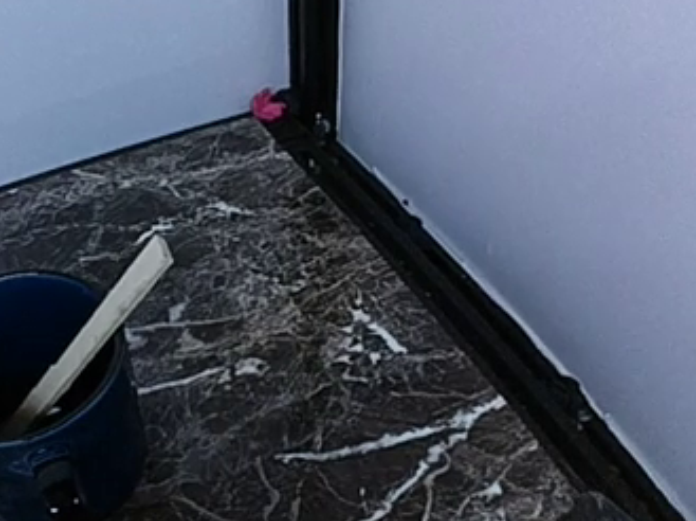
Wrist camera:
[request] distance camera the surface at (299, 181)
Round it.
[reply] Approx. 0.48 m.
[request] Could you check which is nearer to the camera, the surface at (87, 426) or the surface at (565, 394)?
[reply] The surface at (87, 426).
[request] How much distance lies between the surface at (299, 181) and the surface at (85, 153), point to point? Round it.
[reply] Approx. 0.17 m.
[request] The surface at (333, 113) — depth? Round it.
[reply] Approx. 0.59 m.
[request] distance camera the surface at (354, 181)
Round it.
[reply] Approx. 0.51 m.
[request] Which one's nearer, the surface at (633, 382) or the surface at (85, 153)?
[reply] The surface at (633, 382).
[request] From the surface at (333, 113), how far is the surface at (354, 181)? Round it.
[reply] Approx. 0.11 m.
